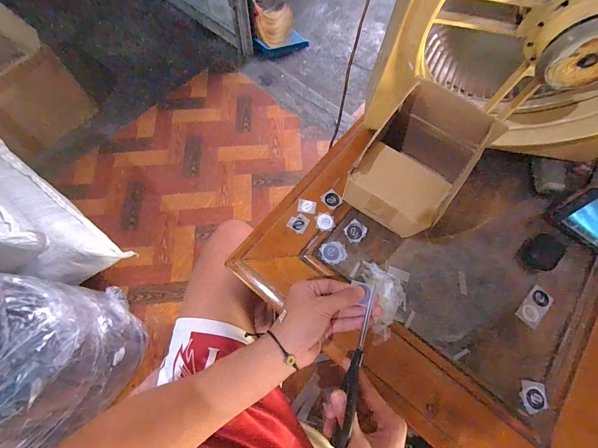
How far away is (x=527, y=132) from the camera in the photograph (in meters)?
0.488

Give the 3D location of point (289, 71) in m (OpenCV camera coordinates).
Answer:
(-0.047, -0.748, 1.429)

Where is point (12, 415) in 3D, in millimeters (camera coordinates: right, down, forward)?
(-507, 339, 514)

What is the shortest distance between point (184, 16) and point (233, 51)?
33.1 cm

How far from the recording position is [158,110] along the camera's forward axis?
1.303 m

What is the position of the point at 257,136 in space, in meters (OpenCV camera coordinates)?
(-0.179, -0.379, 1.259)

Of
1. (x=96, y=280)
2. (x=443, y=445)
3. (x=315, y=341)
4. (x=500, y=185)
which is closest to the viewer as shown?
(x=315, y=341)

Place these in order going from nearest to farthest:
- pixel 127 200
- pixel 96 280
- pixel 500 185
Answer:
pixel 500 185 → pixel 96 280 → pixel 127 200

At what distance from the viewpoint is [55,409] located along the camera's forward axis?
0.622 metres

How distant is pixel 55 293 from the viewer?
647mm

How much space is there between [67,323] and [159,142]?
853 millimetres

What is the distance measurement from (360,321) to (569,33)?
0.396 m

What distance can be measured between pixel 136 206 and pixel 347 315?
1.022 metres

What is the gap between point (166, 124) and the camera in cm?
128.1

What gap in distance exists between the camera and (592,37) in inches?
11.53

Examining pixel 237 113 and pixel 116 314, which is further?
pixel 237 113

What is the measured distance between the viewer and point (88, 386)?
0.695 m

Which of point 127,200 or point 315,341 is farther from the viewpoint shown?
point 127,200

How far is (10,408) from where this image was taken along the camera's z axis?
1.668 feet

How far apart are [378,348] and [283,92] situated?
1.255m

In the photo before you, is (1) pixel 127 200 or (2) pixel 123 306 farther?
(1) pixel 127 200

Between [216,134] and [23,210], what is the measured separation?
0.694 m

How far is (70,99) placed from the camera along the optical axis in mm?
1226
